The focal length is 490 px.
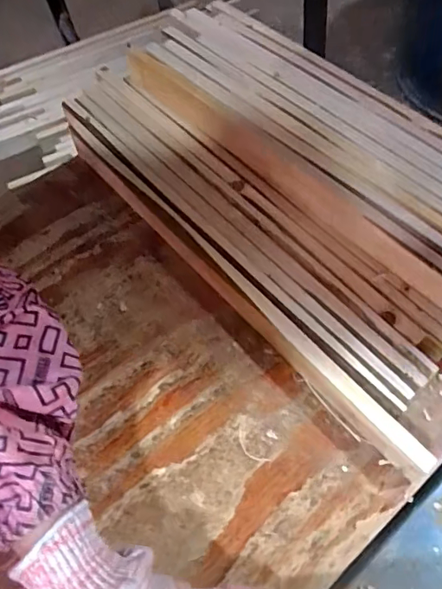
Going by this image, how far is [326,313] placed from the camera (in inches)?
16.95

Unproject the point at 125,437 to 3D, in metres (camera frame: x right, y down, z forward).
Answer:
(-0.081, 0.123, 0.426)

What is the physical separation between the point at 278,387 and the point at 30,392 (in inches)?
8.41

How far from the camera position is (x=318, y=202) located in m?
0.47

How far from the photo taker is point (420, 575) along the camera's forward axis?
0.37m

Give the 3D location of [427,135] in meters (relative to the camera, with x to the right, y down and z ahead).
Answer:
(0.205, -0.158, 0.479)

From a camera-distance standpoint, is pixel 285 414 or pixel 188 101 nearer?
pixel 285 414

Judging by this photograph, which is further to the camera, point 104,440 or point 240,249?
point 240,249

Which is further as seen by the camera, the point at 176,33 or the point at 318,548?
the point at 176,33

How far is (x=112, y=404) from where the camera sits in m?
0.44

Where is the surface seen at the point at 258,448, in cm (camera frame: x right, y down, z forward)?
(3.2, 13.1, 41.5)

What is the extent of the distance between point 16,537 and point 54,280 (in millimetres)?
267

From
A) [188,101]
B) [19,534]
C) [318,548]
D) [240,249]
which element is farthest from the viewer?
[188,101]

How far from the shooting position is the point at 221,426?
1.394 ft

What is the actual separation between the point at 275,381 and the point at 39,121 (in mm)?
735

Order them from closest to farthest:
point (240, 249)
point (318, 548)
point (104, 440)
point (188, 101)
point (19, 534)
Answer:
point (19, 534) < point (318, 548) < point (104, 440) < point (240, 249) < point (188, 101)

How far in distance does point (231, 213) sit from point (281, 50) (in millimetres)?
205

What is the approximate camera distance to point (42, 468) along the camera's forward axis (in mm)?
315

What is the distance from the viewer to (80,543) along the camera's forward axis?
0.995ft

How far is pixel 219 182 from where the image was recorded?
1.664ft

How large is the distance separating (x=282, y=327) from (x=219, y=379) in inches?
2.92

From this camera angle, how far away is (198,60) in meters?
0.55

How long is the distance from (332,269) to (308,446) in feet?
0.52
